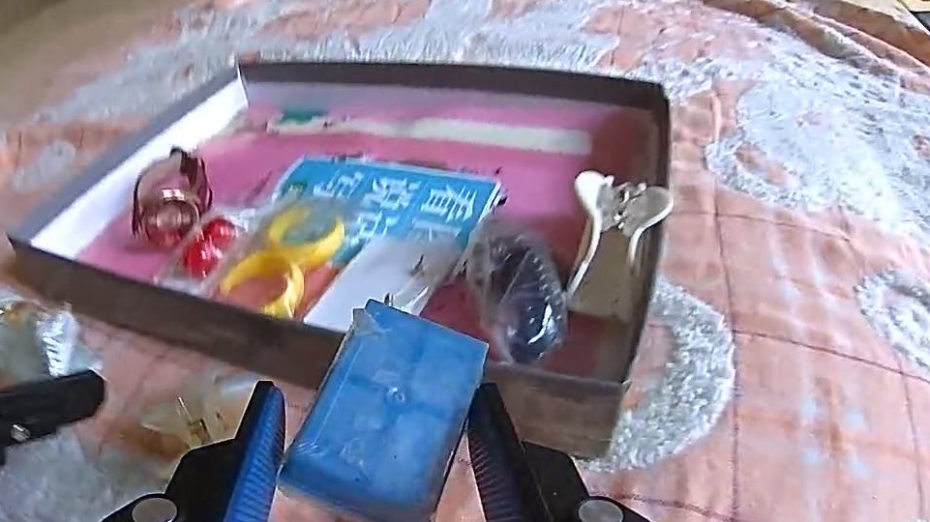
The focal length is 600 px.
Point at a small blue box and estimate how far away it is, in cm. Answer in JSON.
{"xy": [373, 449], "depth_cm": 10.7}
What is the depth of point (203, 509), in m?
0.08
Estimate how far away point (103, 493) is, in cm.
19.6
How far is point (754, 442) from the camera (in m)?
0.16
